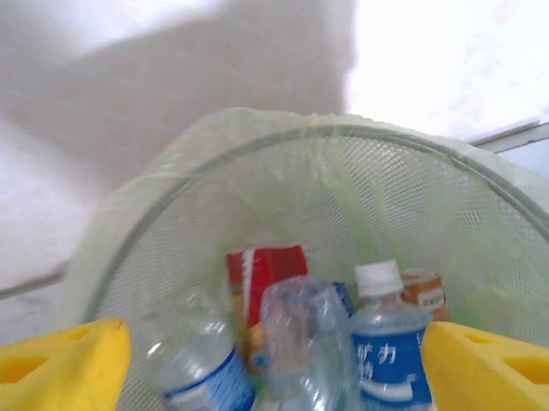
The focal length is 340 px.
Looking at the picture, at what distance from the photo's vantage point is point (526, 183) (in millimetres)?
153

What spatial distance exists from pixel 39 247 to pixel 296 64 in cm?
50.9

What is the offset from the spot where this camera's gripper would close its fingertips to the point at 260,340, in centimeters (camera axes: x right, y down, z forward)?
(-1.0, 5.7, 14.4)

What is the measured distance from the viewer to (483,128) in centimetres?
46.2

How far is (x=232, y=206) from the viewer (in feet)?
0.813

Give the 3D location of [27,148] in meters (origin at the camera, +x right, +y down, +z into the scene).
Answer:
(-0.274, -0.067, 0.371)

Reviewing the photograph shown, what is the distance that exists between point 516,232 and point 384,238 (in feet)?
0.351

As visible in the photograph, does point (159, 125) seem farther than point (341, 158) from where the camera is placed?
Yes

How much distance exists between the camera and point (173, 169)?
0.709ft

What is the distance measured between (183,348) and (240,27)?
10.31 inches

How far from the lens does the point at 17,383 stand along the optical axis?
0.060 m

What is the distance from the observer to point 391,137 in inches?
7.60

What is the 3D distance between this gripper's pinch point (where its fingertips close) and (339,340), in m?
0.130

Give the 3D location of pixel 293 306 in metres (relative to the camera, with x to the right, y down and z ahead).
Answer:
(0.012, 0.059, 0.201)

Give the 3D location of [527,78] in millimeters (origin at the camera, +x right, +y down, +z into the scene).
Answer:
(301, -154, 396)

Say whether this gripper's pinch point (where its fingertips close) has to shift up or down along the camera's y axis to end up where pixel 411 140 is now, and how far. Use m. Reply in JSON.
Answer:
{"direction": "up", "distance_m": 0.074}

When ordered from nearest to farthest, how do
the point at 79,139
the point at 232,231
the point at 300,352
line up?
the point at 300,352 < the point at 232,231 < the point at 79,139

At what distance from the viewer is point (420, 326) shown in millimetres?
212

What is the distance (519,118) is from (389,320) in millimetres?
405

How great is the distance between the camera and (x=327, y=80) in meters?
0.356

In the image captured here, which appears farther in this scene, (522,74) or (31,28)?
(522,74)

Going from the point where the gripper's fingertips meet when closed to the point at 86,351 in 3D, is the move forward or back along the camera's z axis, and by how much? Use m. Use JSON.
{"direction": "back", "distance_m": 0.019}

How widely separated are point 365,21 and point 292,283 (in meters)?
0.249

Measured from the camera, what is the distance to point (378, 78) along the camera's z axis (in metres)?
0.365

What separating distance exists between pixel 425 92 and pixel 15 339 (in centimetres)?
76.0

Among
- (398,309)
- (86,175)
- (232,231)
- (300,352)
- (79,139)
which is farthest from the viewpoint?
(86,175)
